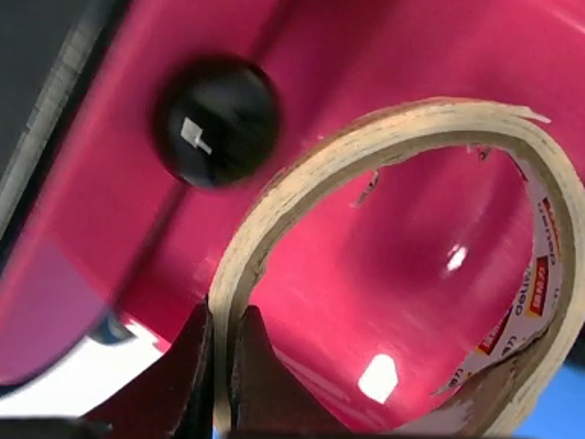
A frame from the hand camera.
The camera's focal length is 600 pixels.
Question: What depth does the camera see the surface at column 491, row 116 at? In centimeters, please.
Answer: 12.1

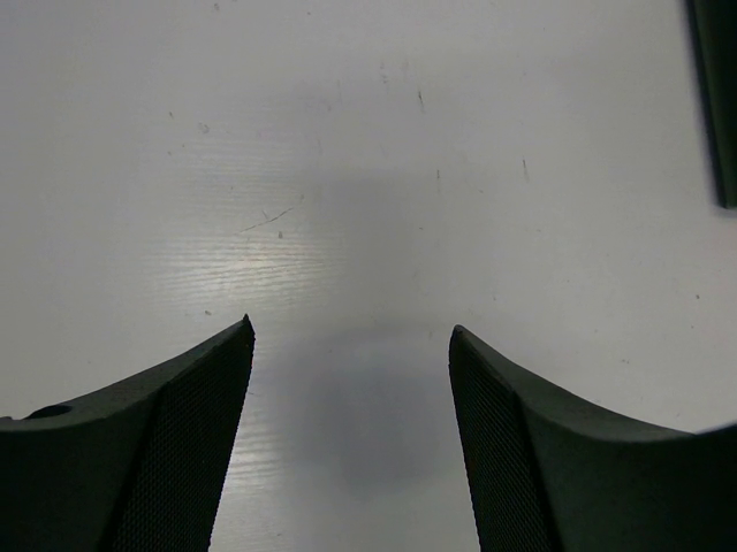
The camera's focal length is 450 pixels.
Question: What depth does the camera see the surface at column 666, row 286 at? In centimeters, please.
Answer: 32.4

